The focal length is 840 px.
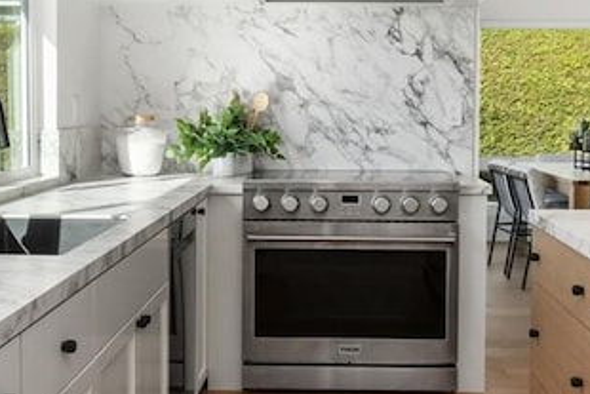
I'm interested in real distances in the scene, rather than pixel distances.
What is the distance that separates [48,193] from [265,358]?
43.6 inches

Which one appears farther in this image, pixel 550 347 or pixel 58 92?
pixel 58 92

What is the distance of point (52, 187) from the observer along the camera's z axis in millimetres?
3424

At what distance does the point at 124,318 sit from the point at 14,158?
57.9 inches

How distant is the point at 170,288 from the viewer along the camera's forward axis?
9.16ft

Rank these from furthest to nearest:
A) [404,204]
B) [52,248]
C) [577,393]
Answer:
[404,204] → [52,248] → [577,393]

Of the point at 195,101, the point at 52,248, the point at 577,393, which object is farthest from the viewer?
the point at 195,101

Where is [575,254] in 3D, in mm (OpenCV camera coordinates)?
(737, 148, 2212)

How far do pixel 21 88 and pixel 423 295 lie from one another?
1.85m

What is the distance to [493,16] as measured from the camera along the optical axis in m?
7.04

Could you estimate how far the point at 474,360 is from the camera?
3581 millimetres

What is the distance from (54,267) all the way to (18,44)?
77.3 inches

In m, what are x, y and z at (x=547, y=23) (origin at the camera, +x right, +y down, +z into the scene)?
(2.16, -1.48, 7.03)

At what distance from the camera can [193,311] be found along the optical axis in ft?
10.8

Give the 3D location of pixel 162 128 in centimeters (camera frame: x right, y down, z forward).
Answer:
(-64, -33, 406)

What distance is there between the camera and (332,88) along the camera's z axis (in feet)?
13.0

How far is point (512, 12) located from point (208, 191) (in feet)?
14.6

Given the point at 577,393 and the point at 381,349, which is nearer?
the point at 577,393

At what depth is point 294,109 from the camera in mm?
3991

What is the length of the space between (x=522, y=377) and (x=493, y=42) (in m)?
4.13

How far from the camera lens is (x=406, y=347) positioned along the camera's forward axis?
353 centimetres

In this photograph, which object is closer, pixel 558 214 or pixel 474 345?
pixel 558 214

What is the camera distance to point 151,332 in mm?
2484
